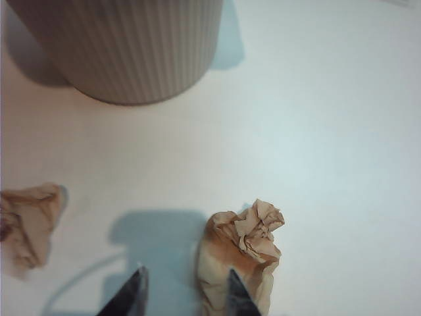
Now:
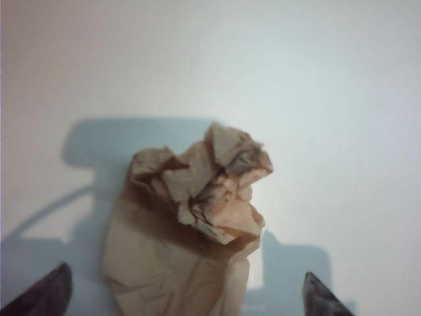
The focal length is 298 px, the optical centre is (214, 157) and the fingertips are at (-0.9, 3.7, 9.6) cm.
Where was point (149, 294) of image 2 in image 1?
[222, 289]
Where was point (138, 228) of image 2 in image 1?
[213, 255]
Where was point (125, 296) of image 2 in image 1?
[209, 290]
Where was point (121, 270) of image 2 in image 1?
[207, 275]
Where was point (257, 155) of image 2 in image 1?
[277, 214]
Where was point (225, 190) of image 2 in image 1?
[262, 231]
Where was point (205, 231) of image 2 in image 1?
[251, 255]
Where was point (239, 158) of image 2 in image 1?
[269, 215]
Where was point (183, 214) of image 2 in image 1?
[241, 244]
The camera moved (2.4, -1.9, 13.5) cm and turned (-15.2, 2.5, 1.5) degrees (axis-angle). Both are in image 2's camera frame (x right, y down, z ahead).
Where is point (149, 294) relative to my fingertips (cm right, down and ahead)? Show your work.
Match in image 1: (222, 289)
Lens distortion: small
Without the rotation = (222, 289) rotated by (15.2, -2.5, -1.5) degrees = (211, 202)
Shift in y = 202 - 294 = -92 px
Pixels from centre = 202 - 157 = 45 px
Depth = (focal length * move down - pixels from centre * move ahead) / shift = (298 * (-1.9) - 45 * 13.5) / (-92) = (-566.2 - 607.5) / (-92) = -1173.7 / (-92) = 12.8 cm
Right of the camera = (x - centre x) * depth / focal length = (149 - 214) * 12.8 / 298 = -2.8 cm
Down from the camera = (y - centre y) * depth / focal length = (294 - 157) * 12.8 / 298 = 5.9 cm
From the fingertips = (right, down, depth) - fingertips = (-2.8, 5.9, 12.8) - (-0.9, 3.7, 9.6) = (-1.9, 2.2, 3.2) cm
Between the fingers? no
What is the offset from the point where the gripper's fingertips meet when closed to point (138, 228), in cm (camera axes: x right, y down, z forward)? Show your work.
Match in image 1: (213, 255)
Lens distortion: small
Without the rotation = (213, 255) rotated by (15.2, -2.5, -1.5) degrees = (202, 173)
Shift in x = 202 - 138 = 64 px
Pixels from centre = 202 - 214 = -12 px
Depth = (focal length * move right - pixels from centre * move ahead) / shift = (298 * 2.4 - (-12) * 13.5) / 64 = (715.2 - (-162)) / 64 = 877.2 / 64 = 13.7 cm
Right of the camera = (x - centre x) * depth / focal length = (138 - 214) * 13.7 / 298 = -3.5 cm
Down from the camera = (y - centre y) * depth / focal length = (228 - 157) * 13.7 / 298 = 3.3 cm
From the fingertips = (right, down, depth) - fingertips = (-3.5, 3.3, 13.7) - (-0.9, 3.7, 9.6) = (-2.6, -0.4, 4.1) cm
Between the fingers? no
